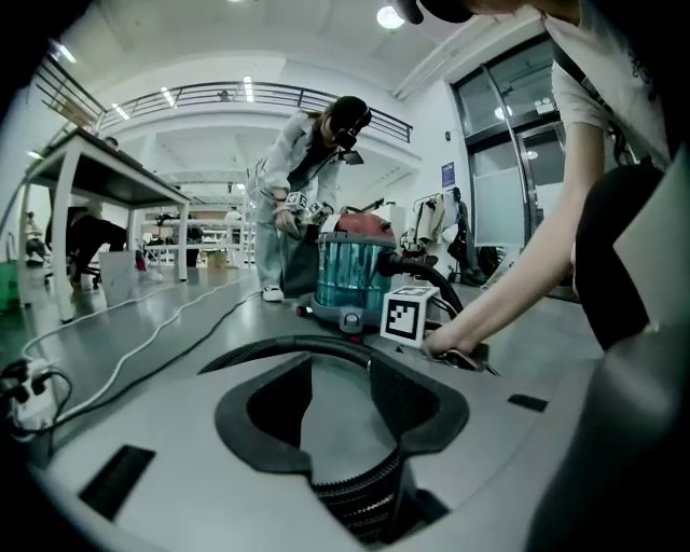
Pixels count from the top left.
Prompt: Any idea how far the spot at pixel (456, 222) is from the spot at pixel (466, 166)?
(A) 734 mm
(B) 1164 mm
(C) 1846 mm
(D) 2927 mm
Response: B

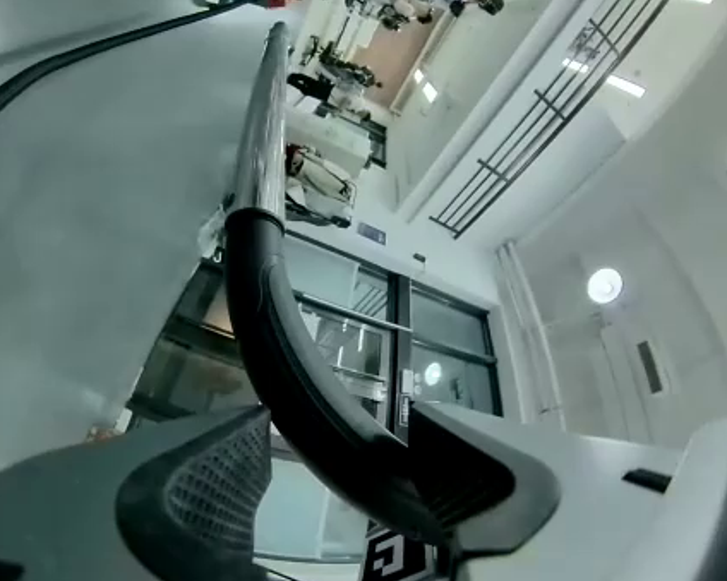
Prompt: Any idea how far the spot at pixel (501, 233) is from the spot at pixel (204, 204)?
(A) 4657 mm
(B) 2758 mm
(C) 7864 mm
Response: A

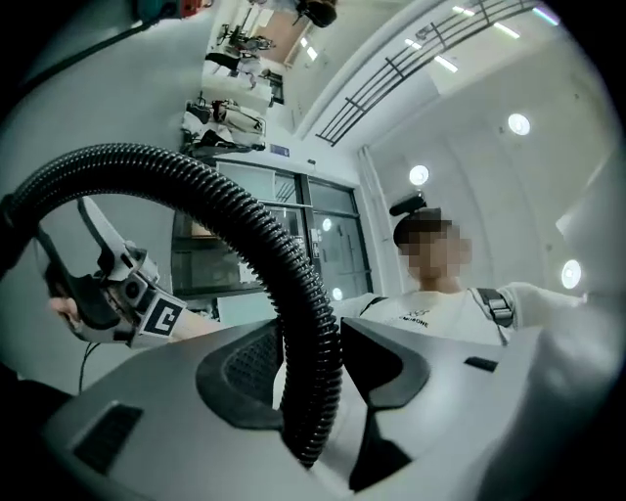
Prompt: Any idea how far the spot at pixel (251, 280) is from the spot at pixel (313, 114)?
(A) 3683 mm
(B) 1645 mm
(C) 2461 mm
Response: A

